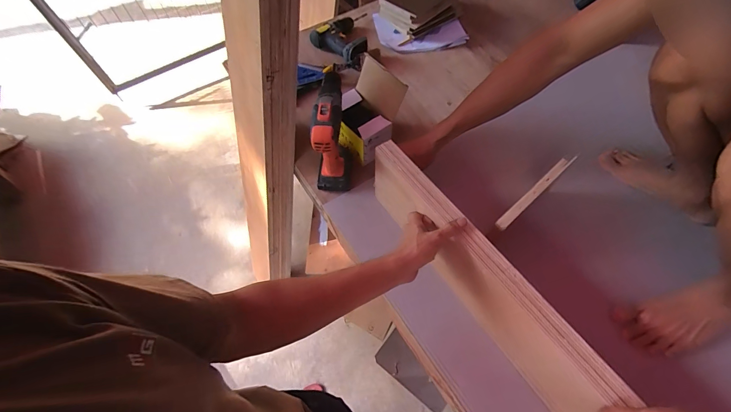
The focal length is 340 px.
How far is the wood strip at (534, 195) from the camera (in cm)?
64.2
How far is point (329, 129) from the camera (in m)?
0.718
